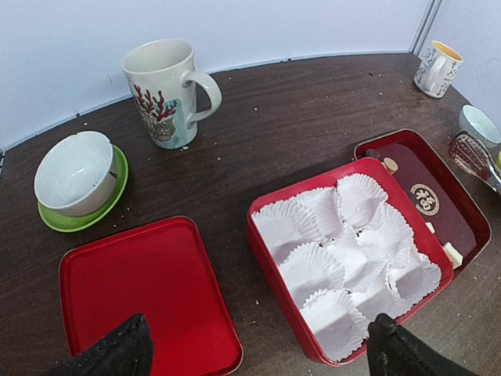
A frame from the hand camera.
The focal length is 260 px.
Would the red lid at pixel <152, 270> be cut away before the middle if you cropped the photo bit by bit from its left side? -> Yes.
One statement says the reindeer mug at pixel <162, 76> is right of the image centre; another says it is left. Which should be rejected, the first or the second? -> The first.
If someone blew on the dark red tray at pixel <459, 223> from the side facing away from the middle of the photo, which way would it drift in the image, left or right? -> Left.
